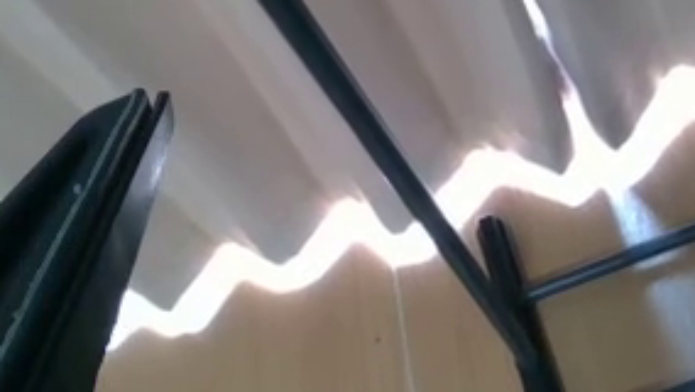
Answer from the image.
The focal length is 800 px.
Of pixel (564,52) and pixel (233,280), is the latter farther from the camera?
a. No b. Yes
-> b.
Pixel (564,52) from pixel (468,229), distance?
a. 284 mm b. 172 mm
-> a.
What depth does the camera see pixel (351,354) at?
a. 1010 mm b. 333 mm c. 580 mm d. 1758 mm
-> a.
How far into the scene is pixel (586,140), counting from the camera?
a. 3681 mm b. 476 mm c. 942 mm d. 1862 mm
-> c.
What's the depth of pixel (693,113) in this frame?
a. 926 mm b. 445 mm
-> a.
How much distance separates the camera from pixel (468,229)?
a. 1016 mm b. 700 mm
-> a.
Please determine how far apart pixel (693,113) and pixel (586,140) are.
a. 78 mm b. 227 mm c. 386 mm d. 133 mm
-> d.
